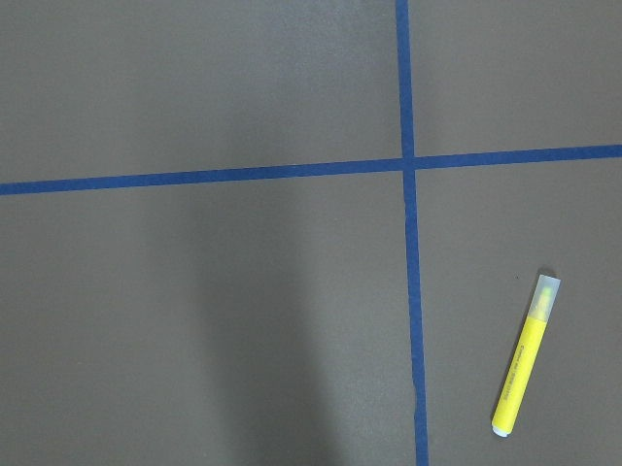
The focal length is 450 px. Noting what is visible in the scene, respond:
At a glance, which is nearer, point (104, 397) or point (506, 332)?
point (506, 332)

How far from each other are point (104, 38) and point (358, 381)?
0.361 metres

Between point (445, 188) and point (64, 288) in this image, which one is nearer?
point (445, 188)

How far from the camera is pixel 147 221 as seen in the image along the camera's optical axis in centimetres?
38.3

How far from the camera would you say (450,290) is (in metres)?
0.367

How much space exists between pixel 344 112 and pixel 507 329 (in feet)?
0.729

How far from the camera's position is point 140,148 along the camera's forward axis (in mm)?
382

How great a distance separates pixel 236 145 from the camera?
0.376 metres

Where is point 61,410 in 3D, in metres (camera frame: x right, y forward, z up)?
(-0.220, 0.394, -0.158)

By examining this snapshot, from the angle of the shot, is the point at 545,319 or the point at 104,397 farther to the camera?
the point at 104,397

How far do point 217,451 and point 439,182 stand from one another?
0.296 m

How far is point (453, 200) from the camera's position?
0.365 metres

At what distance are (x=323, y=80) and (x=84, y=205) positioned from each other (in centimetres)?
23.0

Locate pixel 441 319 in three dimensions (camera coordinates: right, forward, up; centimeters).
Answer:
(10.7, 36.8, -7.3)

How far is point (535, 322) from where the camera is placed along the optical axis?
1.157 feet

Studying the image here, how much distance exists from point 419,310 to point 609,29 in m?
0.269

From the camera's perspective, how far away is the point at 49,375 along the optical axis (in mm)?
394

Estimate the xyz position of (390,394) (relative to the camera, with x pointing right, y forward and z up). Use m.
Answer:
(0.066, 0.373, -0.136)

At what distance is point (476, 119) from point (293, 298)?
209mm

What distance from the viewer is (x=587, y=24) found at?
35.3 cm

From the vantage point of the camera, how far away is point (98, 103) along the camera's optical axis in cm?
38.3
